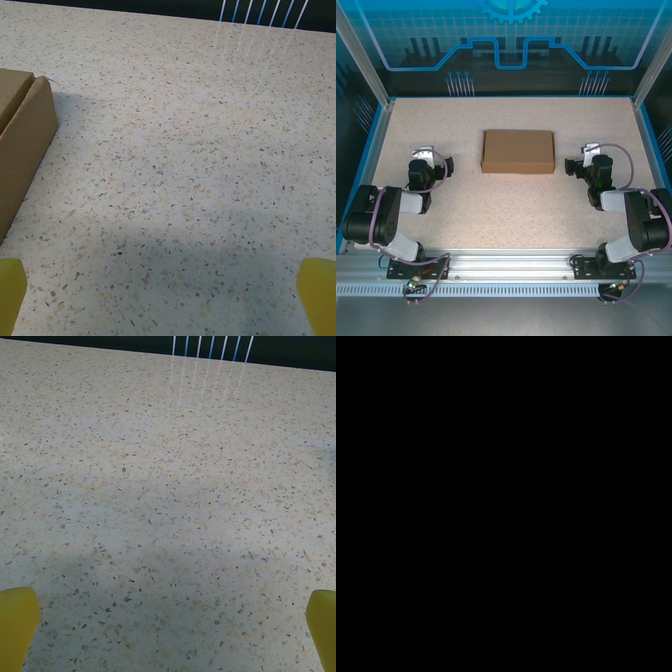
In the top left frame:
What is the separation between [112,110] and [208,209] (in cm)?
12.7

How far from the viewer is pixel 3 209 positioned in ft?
0.53

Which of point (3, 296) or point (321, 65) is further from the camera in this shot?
point (321, 65)

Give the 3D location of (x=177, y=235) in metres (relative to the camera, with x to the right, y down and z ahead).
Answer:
(0.006, 0.044, 0.180)

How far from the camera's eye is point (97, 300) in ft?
0.49

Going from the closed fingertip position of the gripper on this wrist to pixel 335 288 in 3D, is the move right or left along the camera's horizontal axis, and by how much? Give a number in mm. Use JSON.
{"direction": "right", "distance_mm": 49}

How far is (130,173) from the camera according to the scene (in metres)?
0.21

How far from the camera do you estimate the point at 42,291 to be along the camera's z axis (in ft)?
0.49

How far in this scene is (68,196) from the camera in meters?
0.19

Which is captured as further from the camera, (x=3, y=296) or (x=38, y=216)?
(x=38, y=216)

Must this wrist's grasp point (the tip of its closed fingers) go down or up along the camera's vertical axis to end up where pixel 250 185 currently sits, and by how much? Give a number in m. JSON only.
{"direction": "up", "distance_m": 0.022}

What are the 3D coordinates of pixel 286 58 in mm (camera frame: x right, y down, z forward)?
(143, -132, 336)

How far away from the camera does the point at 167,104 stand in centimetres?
26.3

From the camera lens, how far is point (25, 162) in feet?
0.60

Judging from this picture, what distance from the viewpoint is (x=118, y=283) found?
0.16m

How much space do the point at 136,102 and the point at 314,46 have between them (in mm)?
258

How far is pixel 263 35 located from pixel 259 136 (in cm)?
19.9

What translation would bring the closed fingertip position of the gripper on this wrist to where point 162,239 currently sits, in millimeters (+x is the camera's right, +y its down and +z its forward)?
(-1, 11, 84)

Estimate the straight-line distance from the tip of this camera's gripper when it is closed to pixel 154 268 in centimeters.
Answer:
7.7

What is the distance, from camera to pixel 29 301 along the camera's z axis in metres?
0.15

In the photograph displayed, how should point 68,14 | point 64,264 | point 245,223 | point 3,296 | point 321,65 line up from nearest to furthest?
point 3,296 → point 64,264 → point 245,223 → point 321,65 → point 68,14

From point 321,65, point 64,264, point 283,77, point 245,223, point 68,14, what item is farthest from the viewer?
point 68,14

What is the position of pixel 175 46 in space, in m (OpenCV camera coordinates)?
(0.009, -0.147, 0.333)

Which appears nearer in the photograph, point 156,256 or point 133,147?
point 156,256

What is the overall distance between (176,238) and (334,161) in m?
0.15

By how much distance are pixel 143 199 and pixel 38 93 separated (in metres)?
0.10

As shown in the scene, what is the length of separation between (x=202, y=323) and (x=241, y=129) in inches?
6.40
